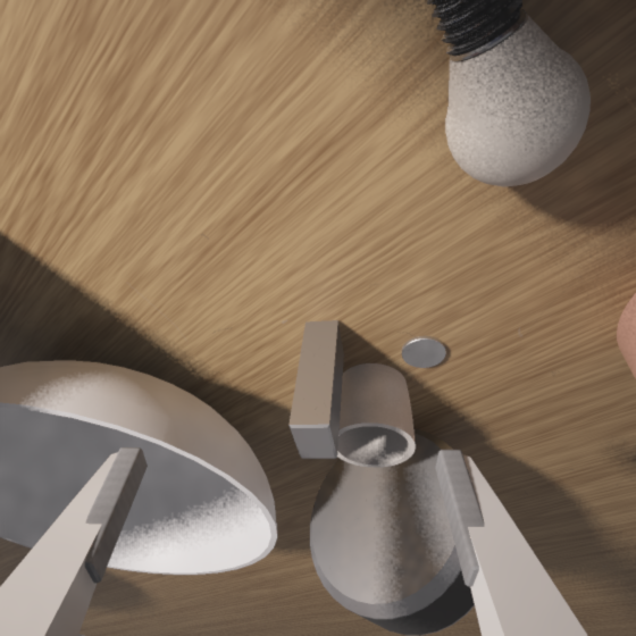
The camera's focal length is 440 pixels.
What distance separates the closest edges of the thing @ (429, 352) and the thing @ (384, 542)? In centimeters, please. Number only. 4.0
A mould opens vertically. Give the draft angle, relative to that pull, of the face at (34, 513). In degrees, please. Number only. 26
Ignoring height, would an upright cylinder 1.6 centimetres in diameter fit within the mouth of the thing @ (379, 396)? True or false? true
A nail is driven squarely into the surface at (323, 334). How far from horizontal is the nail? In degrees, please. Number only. 0
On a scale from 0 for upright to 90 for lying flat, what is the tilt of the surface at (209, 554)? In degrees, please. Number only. 14
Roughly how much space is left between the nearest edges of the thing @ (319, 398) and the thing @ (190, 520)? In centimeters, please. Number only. 3.1
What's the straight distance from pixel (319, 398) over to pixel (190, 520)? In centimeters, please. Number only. 17.7
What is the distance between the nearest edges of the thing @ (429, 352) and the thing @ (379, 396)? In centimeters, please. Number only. 0.8
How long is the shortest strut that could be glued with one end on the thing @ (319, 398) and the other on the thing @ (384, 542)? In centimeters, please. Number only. 5.8
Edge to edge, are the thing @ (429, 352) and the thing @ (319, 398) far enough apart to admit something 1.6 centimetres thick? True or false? true
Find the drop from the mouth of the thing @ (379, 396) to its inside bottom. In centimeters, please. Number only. 2.9
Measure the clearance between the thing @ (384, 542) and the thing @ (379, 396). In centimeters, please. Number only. 1.5
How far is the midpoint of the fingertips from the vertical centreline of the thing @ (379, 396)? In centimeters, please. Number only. 6.2
